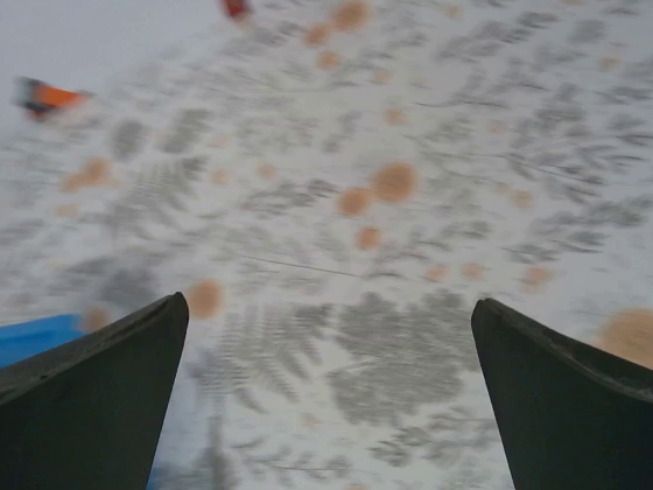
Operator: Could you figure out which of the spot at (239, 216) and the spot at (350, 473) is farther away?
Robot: the spot at (239, 216)
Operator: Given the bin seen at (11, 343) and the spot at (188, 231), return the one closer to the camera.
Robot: the bin seen at (11, 343)
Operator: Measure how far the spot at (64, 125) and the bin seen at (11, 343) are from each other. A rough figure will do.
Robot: about 345 millimetres
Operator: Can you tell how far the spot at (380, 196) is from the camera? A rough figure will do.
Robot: about 408 millimetres
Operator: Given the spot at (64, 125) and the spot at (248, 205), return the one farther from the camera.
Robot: the spot at (64, 125)
